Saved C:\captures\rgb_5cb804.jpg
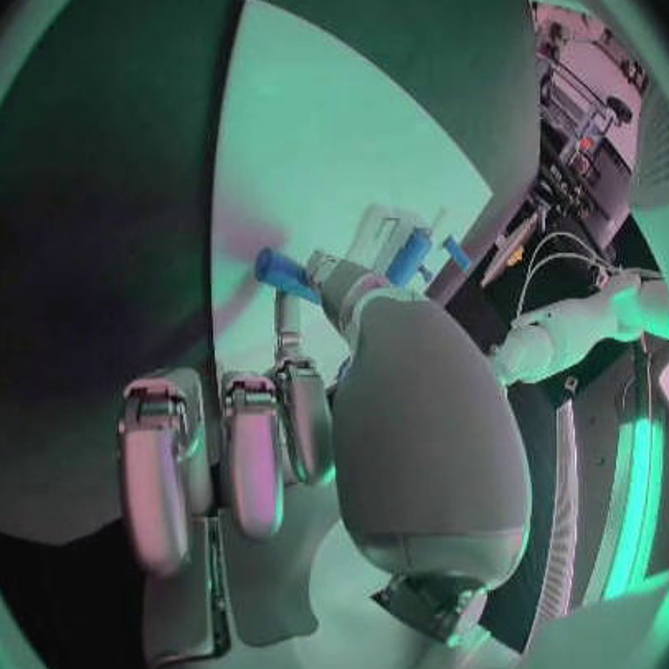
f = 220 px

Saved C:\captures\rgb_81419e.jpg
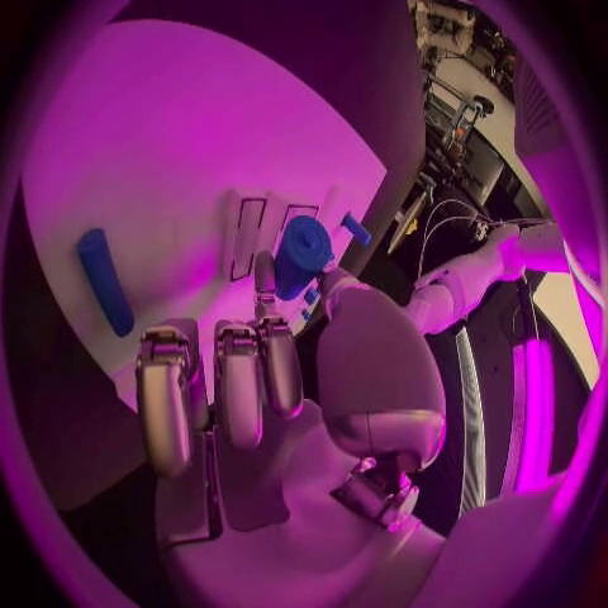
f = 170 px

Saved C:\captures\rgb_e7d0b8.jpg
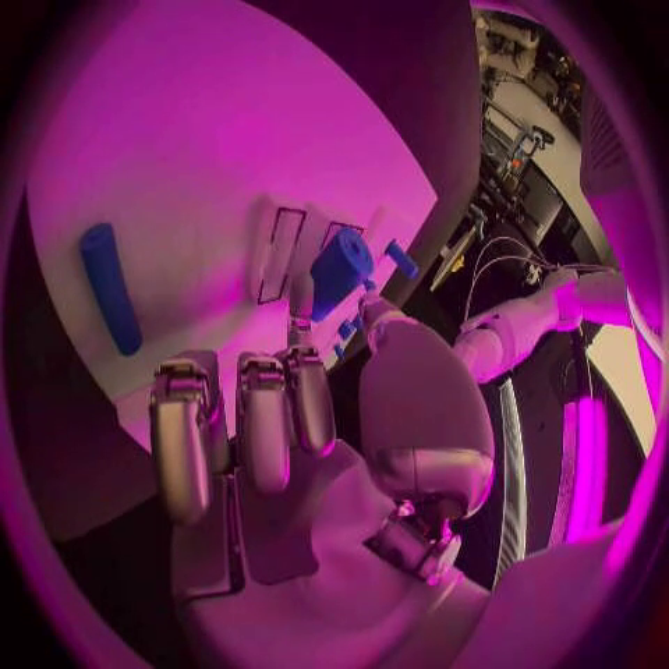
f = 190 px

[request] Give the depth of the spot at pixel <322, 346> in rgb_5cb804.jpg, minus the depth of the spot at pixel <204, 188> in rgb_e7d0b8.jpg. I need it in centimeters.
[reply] 21.1 centimeters
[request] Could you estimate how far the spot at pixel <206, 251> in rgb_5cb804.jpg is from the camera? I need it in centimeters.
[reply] 10.2 centimeters
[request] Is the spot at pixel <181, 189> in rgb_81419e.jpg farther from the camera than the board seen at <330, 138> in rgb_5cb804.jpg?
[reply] no
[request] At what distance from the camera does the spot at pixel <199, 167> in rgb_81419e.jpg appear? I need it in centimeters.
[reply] 6.9 centimeters
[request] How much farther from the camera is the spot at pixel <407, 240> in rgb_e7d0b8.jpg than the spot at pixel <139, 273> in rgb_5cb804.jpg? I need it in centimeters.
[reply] 18.6 centimeters
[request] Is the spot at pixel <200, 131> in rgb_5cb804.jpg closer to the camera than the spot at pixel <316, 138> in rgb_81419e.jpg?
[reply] yes
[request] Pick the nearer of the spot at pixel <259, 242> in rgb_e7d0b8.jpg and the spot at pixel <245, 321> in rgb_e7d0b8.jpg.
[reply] the spot at pixel <259, 242> in rgb_e7d0b8.jpg
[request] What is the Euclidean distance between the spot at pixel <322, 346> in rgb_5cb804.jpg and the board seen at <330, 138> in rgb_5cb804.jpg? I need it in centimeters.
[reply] 19.8 centimeters
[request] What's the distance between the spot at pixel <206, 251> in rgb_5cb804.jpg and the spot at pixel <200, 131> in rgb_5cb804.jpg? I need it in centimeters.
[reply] 5.0 centimeters
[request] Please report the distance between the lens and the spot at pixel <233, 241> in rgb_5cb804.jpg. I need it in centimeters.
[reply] 10.5 centimeters
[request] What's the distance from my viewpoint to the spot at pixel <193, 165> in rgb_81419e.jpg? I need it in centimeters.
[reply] 6.6 centimeters
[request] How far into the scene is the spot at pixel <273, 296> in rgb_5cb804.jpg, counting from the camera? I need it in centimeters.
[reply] 15.6 centimeters
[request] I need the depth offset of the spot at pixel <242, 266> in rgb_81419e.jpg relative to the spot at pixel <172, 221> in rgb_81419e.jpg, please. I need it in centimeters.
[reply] 5.2 centimeters
